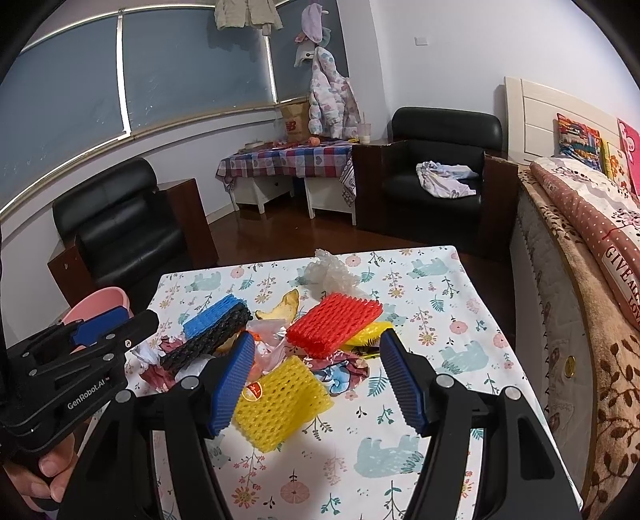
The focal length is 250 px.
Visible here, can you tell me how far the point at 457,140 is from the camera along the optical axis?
4.181 ft

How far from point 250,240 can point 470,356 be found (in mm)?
1591

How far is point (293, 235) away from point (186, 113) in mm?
1403

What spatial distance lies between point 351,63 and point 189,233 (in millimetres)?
1753

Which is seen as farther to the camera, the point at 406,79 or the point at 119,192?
the point at 406,79

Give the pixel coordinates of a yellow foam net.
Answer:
(280, 404)

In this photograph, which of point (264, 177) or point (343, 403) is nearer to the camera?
point (343, 403)

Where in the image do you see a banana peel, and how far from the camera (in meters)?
[282,306], 0.308 meters

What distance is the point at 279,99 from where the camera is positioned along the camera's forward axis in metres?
2.161

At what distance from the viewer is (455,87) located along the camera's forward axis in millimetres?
1209

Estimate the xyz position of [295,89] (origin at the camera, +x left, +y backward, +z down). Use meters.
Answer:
(0.235, -1.993, -1.846)

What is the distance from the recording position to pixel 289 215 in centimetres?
192.1

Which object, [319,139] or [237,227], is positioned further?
[237,227]

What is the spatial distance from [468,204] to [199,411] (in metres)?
1.268

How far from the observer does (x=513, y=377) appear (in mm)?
174

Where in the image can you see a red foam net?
[334,330]

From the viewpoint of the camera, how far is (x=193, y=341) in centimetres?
19.6

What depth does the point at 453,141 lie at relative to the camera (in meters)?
1.296

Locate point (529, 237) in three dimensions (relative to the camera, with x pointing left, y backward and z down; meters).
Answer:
(-0.812, -0.683, -0.130)

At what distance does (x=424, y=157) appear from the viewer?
1.402 meters
